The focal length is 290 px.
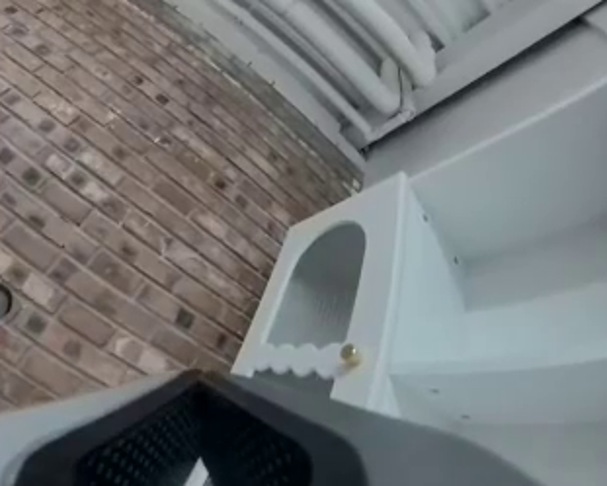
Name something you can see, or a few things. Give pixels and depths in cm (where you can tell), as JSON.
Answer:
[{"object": "brick wall", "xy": [26, 104], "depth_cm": 42.2}, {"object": "white cabinet door", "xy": [319, 291]}]

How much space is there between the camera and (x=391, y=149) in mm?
1273

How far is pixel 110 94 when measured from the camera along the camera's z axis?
0.581m

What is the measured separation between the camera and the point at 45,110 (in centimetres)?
45.4

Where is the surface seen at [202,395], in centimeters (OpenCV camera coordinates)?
(-3.4, 5.6, 9.5)

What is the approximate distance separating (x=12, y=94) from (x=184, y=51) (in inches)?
22.05

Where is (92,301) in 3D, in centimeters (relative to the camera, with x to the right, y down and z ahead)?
(-39.3, 12.0, 46.0)

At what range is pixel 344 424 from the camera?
0.257 feet

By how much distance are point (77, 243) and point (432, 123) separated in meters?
1.281

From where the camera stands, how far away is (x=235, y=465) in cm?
8.3

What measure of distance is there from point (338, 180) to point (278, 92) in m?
0.411

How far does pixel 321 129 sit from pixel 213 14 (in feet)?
2.051

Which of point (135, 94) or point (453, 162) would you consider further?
point (135, 94)

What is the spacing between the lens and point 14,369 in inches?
12.89

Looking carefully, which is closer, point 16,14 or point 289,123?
point 16,14

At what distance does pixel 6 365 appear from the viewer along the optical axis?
319 millimetres

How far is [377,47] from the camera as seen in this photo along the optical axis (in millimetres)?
1164

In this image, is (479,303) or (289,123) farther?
(289,123)
